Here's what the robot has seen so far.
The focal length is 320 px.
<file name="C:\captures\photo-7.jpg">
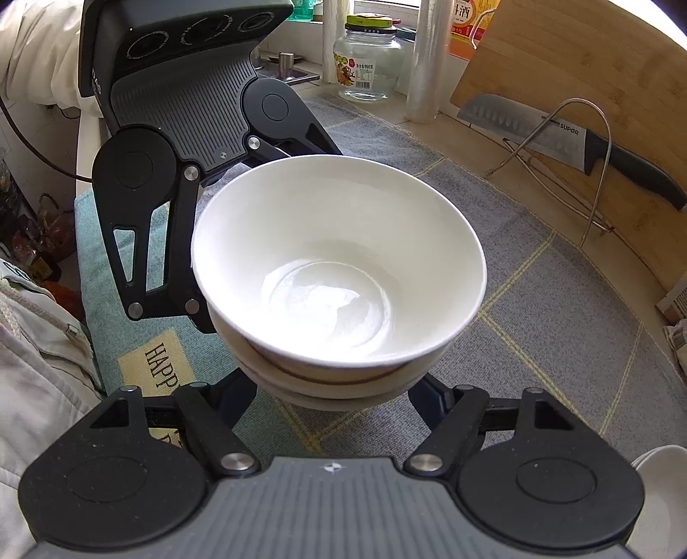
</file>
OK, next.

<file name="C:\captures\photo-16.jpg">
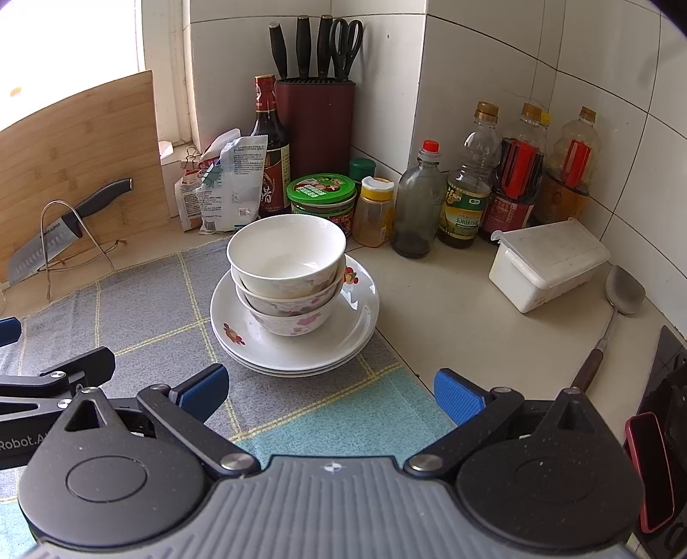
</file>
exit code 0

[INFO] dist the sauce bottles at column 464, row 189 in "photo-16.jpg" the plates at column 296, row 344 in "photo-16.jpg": 32.9 centimetres
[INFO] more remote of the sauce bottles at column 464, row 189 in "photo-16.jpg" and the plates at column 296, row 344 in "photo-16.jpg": The sauce bottles
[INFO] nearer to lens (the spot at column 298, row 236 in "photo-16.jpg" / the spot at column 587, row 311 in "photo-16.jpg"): The spot at column 298, row 236 in "photo-16.jpg"
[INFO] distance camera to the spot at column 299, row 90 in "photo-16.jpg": 41.7 centimetres
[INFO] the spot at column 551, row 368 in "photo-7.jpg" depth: 20.0 centimetres
